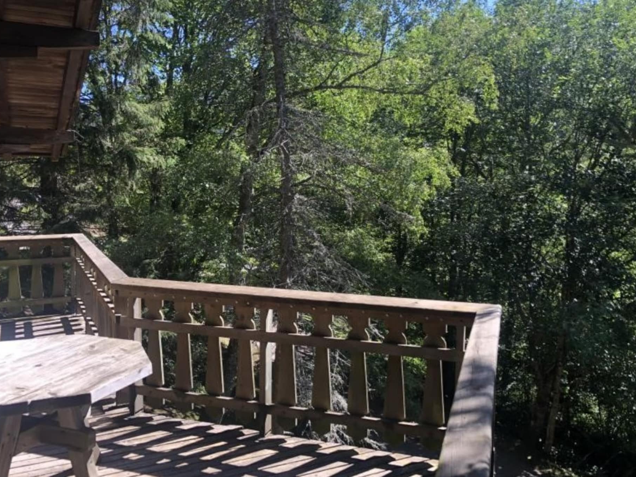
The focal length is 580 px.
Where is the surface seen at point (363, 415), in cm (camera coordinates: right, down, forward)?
(24, 93, 304)

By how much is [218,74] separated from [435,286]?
7022 mm

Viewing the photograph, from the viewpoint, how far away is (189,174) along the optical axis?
386 inches

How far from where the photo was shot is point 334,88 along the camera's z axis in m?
10.7

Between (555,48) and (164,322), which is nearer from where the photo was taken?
(164,322)

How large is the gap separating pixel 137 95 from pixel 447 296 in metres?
8.61

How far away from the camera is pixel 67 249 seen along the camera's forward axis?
274 inches

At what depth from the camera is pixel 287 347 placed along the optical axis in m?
3.15

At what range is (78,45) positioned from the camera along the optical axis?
133 inches

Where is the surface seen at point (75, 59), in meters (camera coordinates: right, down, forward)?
(-1.55, -1.14, 3.70)

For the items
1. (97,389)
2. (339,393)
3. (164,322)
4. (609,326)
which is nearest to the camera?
(97,389)

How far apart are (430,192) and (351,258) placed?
2.04 m

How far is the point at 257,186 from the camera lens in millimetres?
10578

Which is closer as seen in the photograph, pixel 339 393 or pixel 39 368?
pixel 39 368

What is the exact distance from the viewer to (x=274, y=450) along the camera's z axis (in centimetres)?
305

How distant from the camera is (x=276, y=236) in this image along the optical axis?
9885 millimetres

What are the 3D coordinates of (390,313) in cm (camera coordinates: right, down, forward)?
(36, 37, 286)

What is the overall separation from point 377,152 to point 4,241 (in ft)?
20.4

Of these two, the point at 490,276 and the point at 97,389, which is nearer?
the point at 97,389

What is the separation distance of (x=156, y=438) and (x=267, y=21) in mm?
7651

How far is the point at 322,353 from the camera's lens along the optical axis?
3094mm

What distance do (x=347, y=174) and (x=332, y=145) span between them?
2.72 ft

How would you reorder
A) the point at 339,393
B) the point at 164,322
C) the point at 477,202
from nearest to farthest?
1. the point at 164,322
2. the point at 339,393
3. the point at 477,202
